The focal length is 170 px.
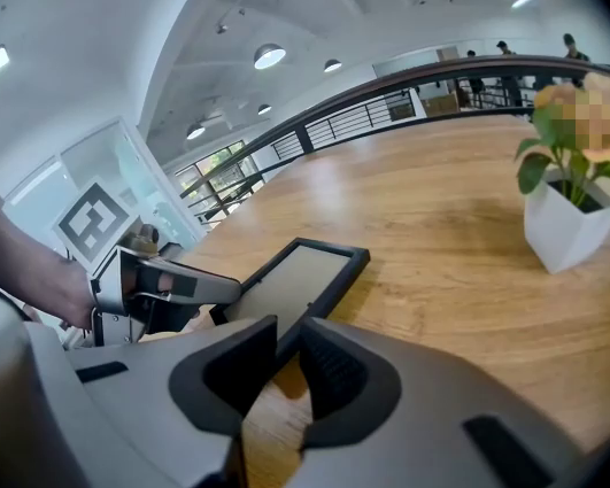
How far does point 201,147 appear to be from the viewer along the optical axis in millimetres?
3908

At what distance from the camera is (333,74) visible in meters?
3.733

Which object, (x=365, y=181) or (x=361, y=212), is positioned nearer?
(x=361, y=212)

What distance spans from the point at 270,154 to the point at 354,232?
6418 millimetres

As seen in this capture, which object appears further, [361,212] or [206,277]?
[361,212]

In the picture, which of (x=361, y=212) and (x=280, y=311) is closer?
(x=280, y=311)

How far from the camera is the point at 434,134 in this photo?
39.5cm

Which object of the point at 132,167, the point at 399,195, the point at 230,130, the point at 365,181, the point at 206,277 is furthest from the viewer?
the point at 230,130

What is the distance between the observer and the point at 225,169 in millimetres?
1348

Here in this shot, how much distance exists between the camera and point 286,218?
0.347 m

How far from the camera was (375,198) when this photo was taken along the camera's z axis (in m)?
0.274

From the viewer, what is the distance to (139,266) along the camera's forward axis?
110mm

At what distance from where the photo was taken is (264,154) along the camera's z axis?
5.493 meters

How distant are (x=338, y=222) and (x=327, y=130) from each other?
18.979ft

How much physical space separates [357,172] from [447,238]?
27.7cm

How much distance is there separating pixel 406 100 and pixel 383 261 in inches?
237.41

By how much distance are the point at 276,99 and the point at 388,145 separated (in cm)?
590.2

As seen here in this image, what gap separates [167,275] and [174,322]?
0.072 m

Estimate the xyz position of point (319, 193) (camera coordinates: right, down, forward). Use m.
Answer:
(0.034, -0.113, 0.378)

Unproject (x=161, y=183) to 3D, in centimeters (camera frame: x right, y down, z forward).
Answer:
(-188.3, -78.9, 175.8)

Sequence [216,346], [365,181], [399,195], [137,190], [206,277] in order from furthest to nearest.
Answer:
1. [137,190]
2. [365,181]
3. [399,195]
4. [206,277]
5. [216,346]

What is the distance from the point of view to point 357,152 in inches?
20.54

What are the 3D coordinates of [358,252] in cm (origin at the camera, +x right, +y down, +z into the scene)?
(5.2, 0.8, 16.6)
